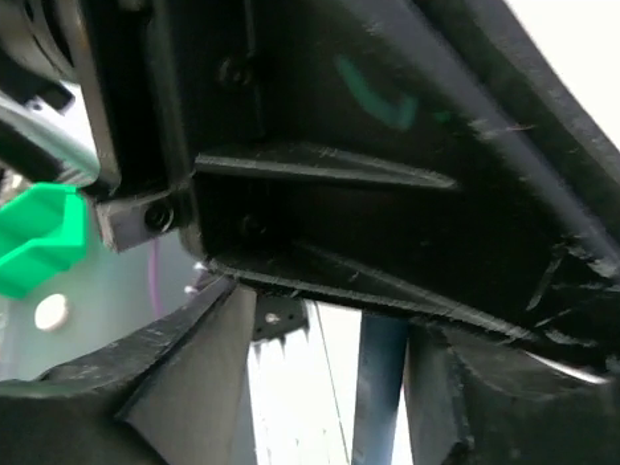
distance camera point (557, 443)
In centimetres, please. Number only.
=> 4.5
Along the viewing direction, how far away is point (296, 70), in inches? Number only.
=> 3.4
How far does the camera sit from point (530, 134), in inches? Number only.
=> 3.2
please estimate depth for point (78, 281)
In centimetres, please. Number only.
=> 78.5
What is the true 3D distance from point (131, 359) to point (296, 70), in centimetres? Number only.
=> 5.4
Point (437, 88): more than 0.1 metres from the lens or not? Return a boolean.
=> False
